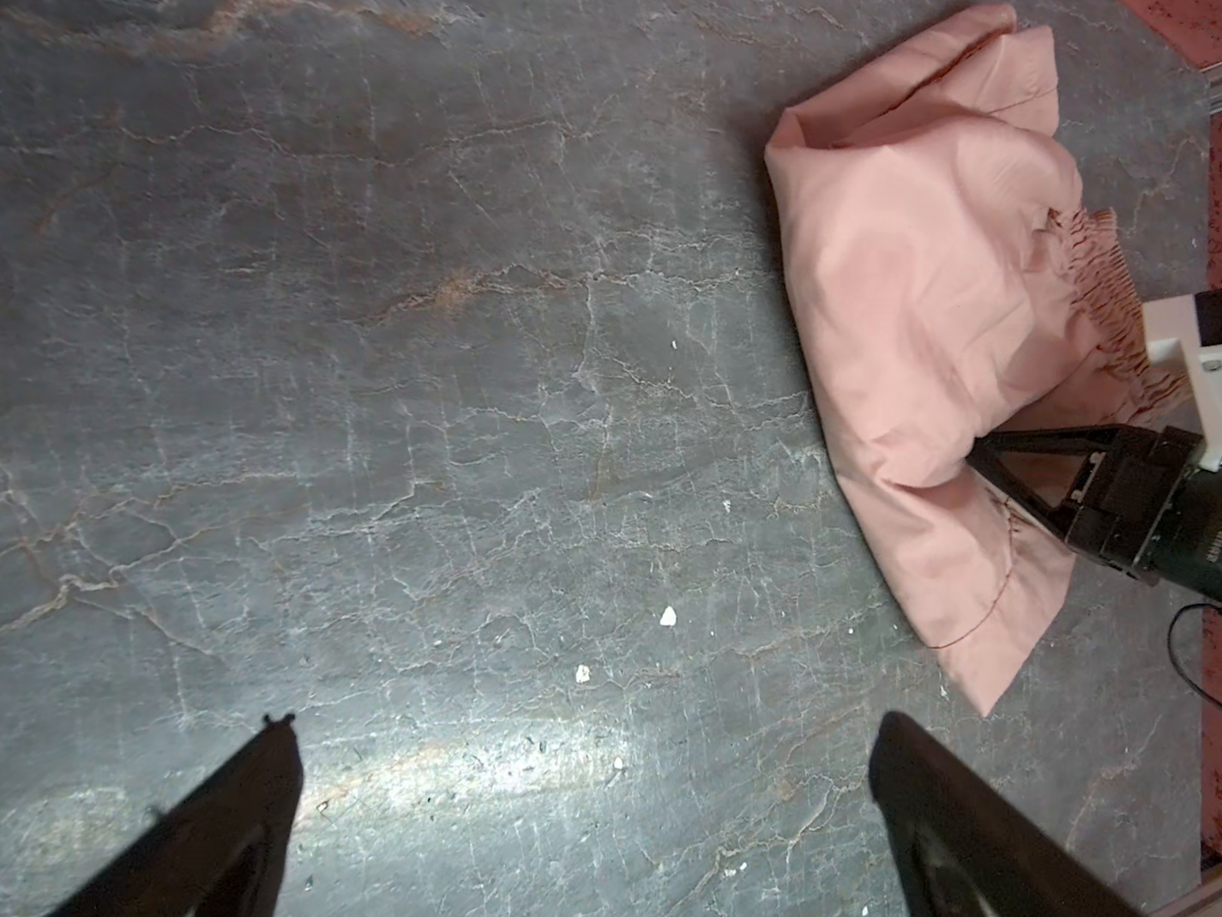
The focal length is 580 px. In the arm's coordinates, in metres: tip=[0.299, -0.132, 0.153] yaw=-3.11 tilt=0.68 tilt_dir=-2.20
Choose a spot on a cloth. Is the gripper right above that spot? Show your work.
Cloth: at (967, 313)
Spot straight below the gripper: (413, 581)
Gap right in the image ≈ 0.292 m
Gap up in the image ≈ 0.117 m
Image right, in the arm's axes = (cos(yaw), sin(yaw)) = (cos(-3.11), sin(-3.11)) = (-1.000, -0.032)
Image up, in the arm's axes = (-sin(yaw), cos(yaw)) = (0.032, -1.000)
Move = gap right × image right + gap up × image up = 0.292 × (-1.000, -0.032) + 0.117 × (0.032, -1.000) = (-0.288, -0.126) m
Goal = tip + move = (0.299, -0.132) + (-0.288, -0.126) = (0.011, -0.258) m
Distance to move = √((-0.288)² + (-0.126)²) = 0.314 m
Lined up (within 0.02 m)? 0.314 ≥ 0.02, so no
